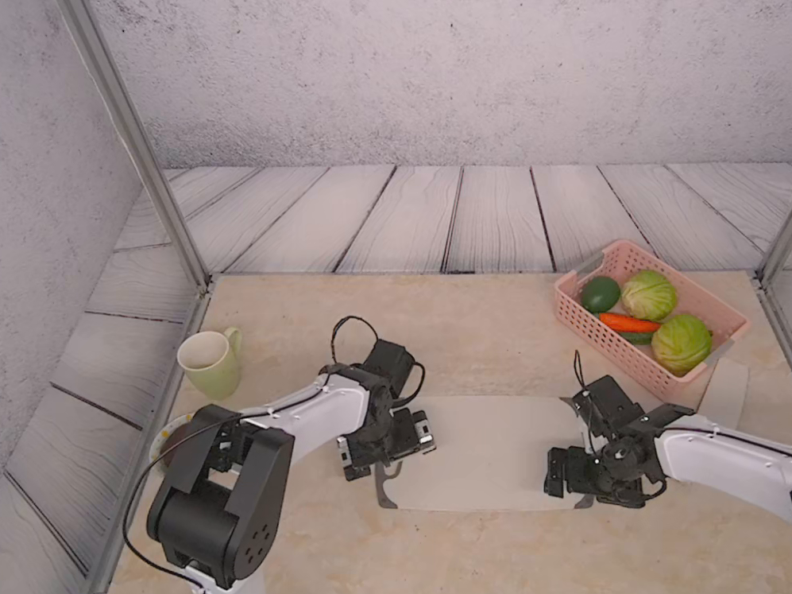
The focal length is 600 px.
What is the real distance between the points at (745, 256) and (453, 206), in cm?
62.0
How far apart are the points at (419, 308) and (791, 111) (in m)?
0.74
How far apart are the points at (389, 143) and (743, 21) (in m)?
0.58
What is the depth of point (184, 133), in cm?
102.6
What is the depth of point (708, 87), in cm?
97.3
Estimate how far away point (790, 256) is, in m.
1.20
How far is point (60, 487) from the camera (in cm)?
83.4
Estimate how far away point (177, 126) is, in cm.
102.0
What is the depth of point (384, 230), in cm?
118.7
